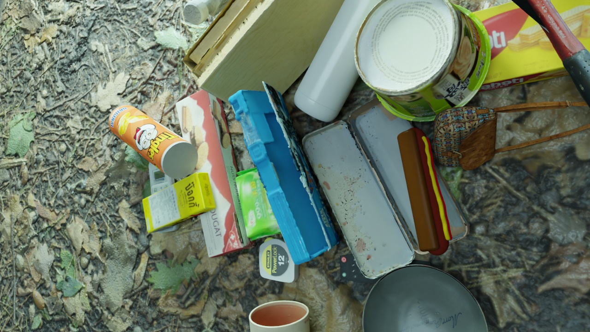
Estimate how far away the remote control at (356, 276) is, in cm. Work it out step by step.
Opposite edges: (340, 257), (430, 265)
True size across the line of sight ≈ 12.3 cm
Apparent size = √((430 - 340)² + (265 - 257)²) = 90 px
Focal length ≈ 420 px
Depth = focal length · true size / apparent size = 420 · 12.3 / 90 = 57.4 cm
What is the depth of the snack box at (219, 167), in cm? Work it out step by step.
Opposite edges: (197, 93), (231, 252)
True size across the line of sight ≈ 27.0 cm
Apparent size = √((231 - 197)² + (252 - 93)²) = 163 px
Depth = focal length · true size / apparent size = 420 · 27.0 / 163 = 69.6 cm
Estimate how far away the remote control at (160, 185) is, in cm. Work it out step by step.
Opposite edges: (154, 165), (161, 232)
True size across the line of sight ≈ 12.2 cm
Apparent size = √((161 - 154)² + (232 - 165)²) = 67 px
Depth = focal length · true size / apparent size = 420 · 12.2 / 67 = 76.5 cm
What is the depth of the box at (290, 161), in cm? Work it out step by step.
Opposite edges: (251, 90), (318, 256)
True size across the line of sight ≈ 24.7 cm
Apparent size = √((318 - 251)² + (256 - 90)²) = 179 px
Depth = focal length · true size / apparent size = 420 · 24.7 / 179 = 58.0 cm
